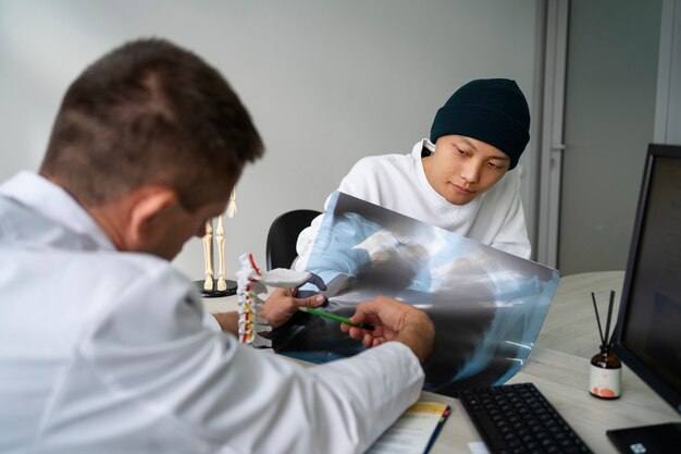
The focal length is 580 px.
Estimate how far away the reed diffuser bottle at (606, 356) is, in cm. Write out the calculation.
Endpoints: (610, 290), (608, 399)
Real size ≈ 18.1 cm
Size in pixels = √((610 - 608)² + (399 - 290)²) = 109 px
Distance from the camera = focal length × real size / size in pixels = 580 × 18.1 / 109 = 96.3 cm
